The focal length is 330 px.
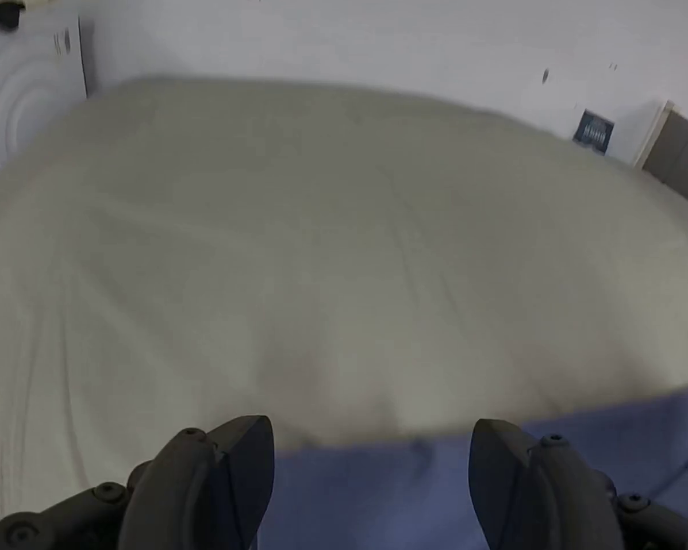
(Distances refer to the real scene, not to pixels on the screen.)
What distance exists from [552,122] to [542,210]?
831 mm

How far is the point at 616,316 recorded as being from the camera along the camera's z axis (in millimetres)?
304

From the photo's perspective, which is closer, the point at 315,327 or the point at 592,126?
the point at 315,327

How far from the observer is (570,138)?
39.14 inches

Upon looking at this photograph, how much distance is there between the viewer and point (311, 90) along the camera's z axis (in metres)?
0.763

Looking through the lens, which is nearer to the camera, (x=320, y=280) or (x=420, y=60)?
(x=320, y=280)

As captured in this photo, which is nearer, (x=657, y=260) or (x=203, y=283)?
(x=203, y=283)

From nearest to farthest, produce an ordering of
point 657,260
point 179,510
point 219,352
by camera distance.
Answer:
point 179,510 → point 219,352 → point 657,260

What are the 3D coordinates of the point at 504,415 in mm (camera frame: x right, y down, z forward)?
(120, 108, 212)

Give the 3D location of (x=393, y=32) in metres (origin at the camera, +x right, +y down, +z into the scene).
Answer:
(0.132, -0.746, 0.815)

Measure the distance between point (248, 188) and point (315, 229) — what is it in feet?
0.374

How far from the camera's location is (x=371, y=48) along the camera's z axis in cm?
85.6

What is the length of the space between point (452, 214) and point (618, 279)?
271mm

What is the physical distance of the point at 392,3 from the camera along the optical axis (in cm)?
74.9

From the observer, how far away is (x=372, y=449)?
18.4cm

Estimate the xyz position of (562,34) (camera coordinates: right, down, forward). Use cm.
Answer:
(70.6, -82.8, 72.7)

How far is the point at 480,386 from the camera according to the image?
229 mm

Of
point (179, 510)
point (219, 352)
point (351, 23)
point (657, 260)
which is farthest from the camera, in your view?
point (351, 23)

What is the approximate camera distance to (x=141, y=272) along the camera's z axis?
0.270 m

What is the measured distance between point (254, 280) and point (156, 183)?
0.753 ft

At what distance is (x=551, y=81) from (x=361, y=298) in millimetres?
1153

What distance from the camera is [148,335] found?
227 millimetres

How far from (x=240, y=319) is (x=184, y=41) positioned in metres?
1.085
